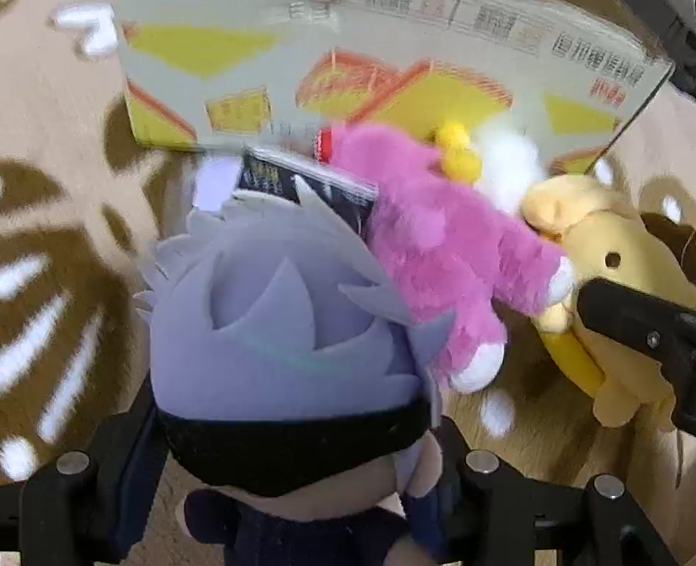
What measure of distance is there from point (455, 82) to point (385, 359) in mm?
139

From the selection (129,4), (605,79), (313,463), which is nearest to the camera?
(313,463)

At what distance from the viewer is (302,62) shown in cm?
15.8

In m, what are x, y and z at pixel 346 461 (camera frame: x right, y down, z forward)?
(0.001, 0.033, 0.080)

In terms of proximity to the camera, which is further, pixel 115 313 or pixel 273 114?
pixel 273 114

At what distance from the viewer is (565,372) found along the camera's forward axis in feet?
0.535

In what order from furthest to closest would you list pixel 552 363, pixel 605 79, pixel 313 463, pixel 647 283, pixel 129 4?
1. pixel 552 363
2. pixel 605 79
3. pixel 647 283
4. pixel 129 4
5. pixel 313 463

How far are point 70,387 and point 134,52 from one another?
0.133 meters

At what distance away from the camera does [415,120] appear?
0.632 ft

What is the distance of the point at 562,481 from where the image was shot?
18.4 centimetres

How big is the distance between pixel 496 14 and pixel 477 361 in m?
0.125

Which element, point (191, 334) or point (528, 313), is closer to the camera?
point (191, 334)

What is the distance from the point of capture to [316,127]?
0.633 feet

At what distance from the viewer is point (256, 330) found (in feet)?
0.257

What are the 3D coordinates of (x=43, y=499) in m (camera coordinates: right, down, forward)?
(-0.049, 0.038, 0.056)

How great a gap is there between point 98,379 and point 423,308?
123 mm

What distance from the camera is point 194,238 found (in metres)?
0.093

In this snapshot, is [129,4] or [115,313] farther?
[115,313]

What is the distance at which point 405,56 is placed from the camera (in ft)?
0.522

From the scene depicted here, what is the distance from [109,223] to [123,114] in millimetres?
64

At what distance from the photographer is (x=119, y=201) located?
0.582 feet

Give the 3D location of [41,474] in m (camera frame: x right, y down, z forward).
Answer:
(-0.053, 0.036, 0.062)
